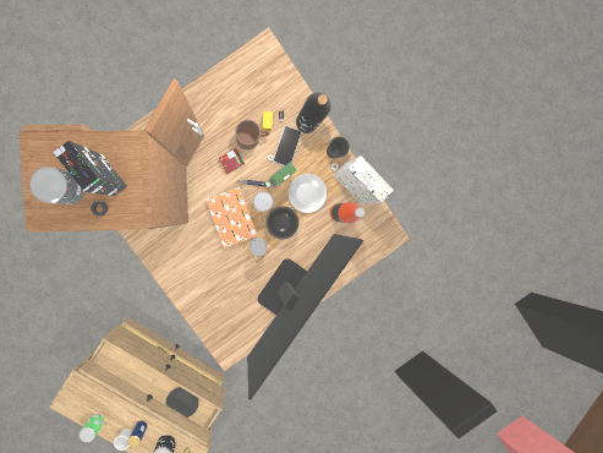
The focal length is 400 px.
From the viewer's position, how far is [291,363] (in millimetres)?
2463

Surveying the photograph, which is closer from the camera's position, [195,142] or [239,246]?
[195,142]

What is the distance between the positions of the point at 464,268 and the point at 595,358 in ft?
2.563

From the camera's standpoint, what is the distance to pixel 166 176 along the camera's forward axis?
113.9 centimetres

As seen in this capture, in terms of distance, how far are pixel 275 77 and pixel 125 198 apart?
91.0cm

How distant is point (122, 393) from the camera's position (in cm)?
171.4

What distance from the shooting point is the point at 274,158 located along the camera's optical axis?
5.234 ft

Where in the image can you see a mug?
(248,134)

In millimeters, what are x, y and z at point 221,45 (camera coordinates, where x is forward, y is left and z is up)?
(2350, 462, 1042)

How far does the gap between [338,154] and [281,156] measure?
0.741 feet

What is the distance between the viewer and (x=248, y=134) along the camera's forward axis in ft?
5.194

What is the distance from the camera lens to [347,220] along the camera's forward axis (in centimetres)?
145.2

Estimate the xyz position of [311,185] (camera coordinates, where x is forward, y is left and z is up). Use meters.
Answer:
(1.624, -0.038, 0.163)

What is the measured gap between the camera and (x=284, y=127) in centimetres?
159.8

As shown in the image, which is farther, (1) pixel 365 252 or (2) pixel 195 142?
(1) pixel 365 252

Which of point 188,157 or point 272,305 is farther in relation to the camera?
point 272,305

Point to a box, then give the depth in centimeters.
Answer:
[231,160], 155.5 centimeters

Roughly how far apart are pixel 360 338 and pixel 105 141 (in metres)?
2.027

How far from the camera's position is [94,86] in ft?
7.379

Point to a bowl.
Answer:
[281, 222]

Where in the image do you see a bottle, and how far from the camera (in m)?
[313,113], 1.369 m
